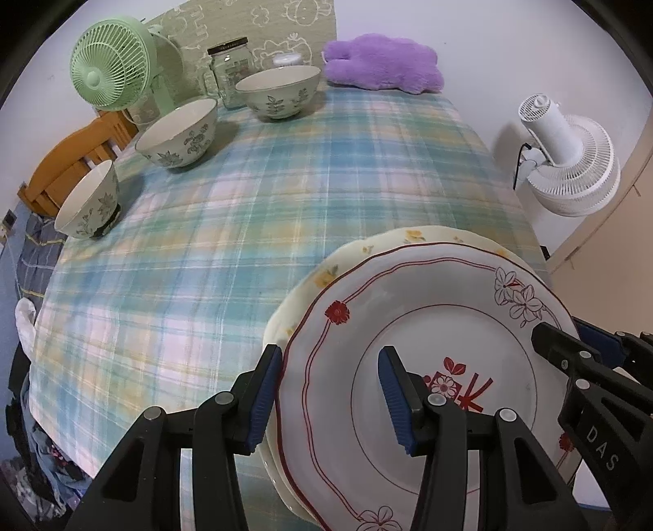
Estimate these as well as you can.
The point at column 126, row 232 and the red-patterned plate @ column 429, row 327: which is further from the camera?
the point at column 126, row 232
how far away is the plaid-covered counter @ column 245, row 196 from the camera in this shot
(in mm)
approx. 237 mm
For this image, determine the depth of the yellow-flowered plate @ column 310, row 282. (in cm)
approx. 13.5 cm
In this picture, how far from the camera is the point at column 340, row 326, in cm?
approx. 12.0 cm
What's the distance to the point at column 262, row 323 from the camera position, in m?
approx. 0.177 m
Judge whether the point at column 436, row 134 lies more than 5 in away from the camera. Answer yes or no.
yes
